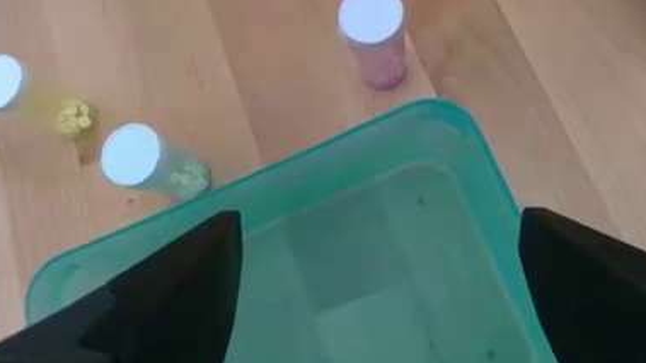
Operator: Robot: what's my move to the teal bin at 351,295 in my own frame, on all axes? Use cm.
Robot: left by 0.2, down by 10.2, forward by 12.0
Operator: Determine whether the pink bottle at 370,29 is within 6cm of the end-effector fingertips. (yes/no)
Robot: No.
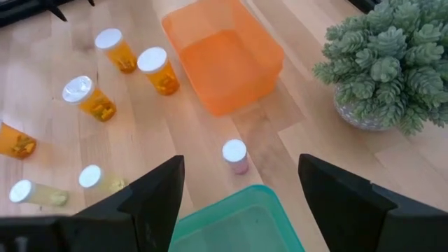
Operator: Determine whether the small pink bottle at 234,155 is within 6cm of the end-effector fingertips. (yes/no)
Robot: No.
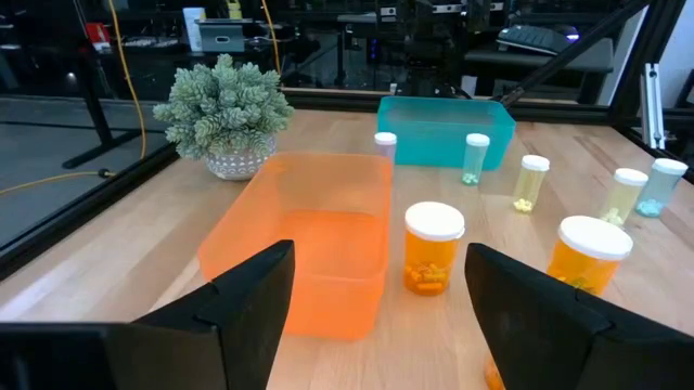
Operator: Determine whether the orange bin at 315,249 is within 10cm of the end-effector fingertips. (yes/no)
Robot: No.
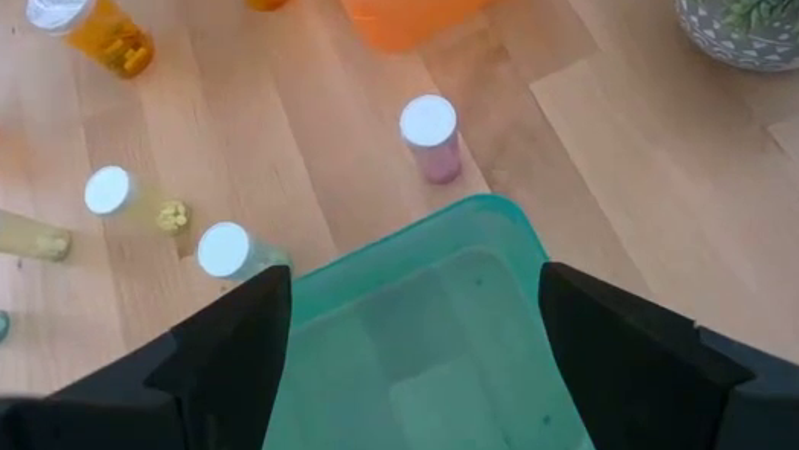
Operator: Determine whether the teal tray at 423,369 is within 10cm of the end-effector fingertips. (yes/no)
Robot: No.
